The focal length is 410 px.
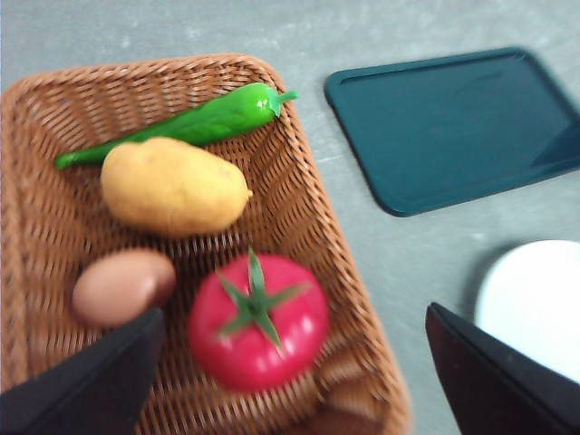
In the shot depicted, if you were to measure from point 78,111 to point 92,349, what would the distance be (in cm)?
26.1

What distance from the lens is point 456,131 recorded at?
410mm

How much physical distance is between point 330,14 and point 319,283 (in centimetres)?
33.0

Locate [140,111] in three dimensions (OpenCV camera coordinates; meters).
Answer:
(-0.121, -0.083, 0.320)

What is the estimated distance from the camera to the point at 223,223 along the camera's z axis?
11.00 inches

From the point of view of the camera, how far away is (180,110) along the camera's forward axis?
32.9 cm

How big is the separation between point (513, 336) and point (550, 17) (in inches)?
17.30

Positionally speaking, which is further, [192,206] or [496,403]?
[192,206]

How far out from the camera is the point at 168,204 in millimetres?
258

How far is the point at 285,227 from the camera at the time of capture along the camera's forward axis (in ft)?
0.995

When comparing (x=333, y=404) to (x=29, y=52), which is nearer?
(x=333, y=404)

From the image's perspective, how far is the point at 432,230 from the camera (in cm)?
35.7

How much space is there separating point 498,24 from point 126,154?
472 mm

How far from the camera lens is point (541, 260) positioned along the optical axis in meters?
0.350

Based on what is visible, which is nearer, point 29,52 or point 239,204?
point 239,204

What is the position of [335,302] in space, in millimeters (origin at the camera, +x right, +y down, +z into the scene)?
(25, 54, 264)

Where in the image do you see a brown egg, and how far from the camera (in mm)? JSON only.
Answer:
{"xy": [121, 286], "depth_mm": 246}

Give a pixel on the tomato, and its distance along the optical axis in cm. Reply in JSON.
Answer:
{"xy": [258, 319], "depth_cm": 21.9}

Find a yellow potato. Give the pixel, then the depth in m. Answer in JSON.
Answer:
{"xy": [173, 187], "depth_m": 0.258}

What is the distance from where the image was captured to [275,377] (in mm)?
218

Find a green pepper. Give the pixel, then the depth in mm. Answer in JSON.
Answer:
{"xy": [196, 124], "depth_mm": 304}
